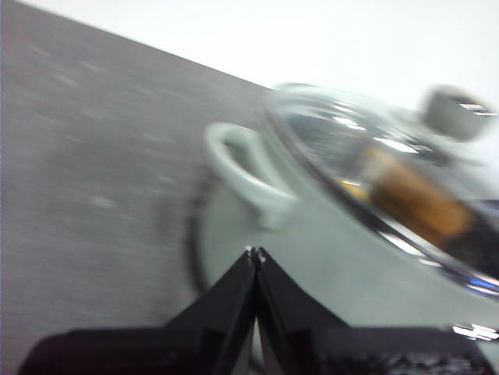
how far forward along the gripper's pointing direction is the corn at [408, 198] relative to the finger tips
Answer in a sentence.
The approach depth from the fingertips to the corn at [408, 198] is about 128 mm.
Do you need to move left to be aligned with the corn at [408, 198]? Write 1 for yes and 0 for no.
0
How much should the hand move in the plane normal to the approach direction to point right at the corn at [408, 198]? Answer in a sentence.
Aligning the claw with the corn at [408, 198] in the tool frame takes 113 mm right and 28 mm down.
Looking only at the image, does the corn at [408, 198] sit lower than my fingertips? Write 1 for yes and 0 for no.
0.
